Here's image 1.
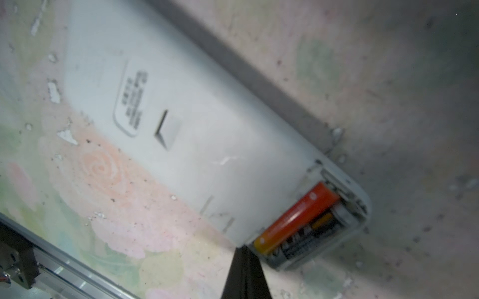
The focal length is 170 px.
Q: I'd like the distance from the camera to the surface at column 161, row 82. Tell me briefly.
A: Maybe 0.062 m.
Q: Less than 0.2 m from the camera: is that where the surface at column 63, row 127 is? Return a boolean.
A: True
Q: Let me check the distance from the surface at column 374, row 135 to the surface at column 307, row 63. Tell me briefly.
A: 0.035 m or so.
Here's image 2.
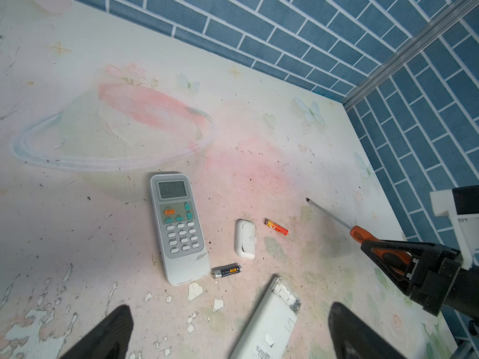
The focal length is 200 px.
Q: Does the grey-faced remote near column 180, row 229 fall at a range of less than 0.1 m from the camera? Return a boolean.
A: False
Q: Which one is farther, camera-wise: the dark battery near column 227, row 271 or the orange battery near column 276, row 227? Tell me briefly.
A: The orange battery, it's more distant.
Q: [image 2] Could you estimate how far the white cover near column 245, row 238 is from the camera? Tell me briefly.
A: I'd estimate 0.301 m.
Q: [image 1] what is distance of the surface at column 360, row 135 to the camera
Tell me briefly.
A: It's about 0.063 m away.
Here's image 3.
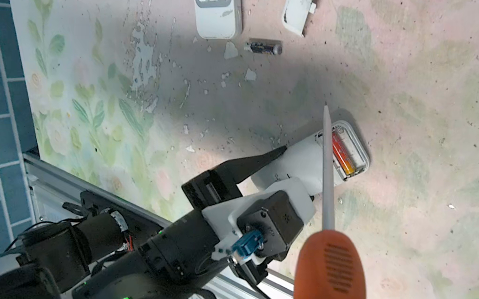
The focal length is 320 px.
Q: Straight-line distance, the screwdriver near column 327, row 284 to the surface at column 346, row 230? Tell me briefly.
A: Approximately 0.269 m.
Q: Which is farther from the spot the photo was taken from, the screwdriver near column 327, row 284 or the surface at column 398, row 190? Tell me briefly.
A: It would be the surface at column 398, row 190.
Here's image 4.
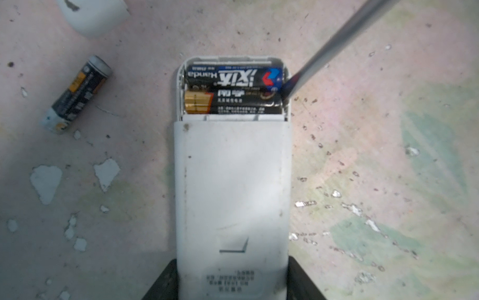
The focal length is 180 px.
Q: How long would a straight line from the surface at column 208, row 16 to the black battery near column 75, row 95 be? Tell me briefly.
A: 0.076 m or so.
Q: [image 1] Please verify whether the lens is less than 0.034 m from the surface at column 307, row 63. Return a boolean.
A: False
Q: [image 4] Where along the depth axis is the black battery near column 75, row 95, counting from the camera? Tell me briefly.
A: 0.085 m, roughly.
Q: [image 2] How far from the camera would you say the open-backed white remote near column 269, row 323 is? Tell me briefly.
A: It's about 0.257 m away.
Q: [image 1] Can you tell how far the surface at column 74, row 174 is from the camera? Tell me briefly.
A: I'd say 0.117 m.
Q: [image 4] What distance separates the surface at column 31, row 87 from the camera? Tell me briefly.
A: Estimated at 0.093 m.
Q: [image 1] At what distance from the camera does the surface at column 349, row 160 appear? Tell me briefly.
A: That's 0.067 m.
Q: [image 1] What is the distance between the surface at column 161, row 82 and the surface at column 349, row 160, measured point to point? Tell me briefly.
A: Best guess: 0.077 m.
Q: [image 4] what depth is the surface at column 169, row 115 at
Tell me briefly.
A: Depth: 0.094 m.
